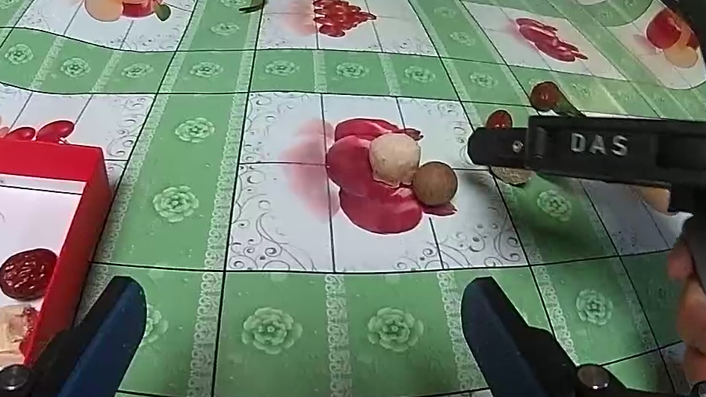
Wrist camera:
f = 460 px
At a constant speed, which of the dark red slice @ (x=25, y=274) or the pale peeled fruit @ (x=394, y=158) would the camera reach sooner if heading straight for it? The dark red slice
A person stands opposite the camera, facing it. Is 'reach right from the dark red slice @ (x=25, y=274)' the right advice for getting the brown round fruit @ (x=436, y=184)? No
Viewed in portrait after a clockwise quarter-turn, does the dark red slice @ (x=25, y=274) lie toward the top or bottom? Top
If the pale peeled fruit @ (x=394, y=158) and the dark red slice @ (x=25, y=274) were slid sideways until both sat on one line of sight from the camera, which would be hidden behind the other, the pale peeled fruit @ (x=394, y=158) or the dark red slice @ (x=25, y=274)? The pale peeled fruit
